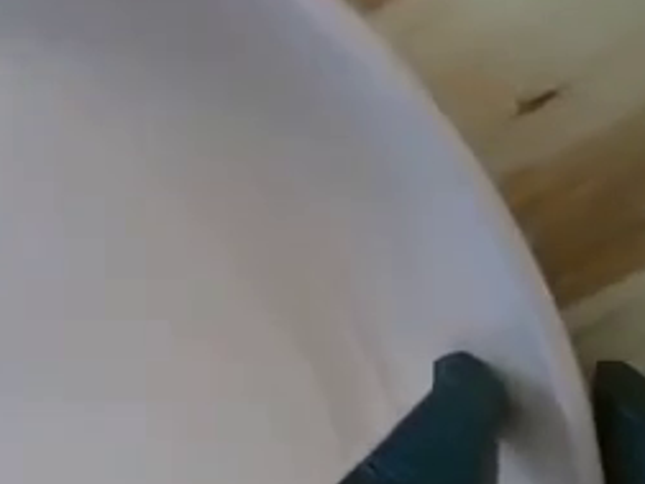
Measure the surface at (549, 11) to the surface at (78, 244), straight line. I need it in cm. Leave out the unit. 6.8
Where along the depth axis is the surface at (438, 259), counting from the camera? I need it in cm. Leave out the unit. 9.7
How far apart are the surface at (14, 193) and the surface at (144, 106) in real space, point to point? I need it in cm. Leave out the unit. 2.3
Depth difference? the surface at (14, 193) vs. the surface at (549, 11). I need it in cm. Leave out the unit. 2.6
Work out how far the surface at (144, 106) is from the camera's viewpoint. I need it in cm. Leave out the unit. 10.7
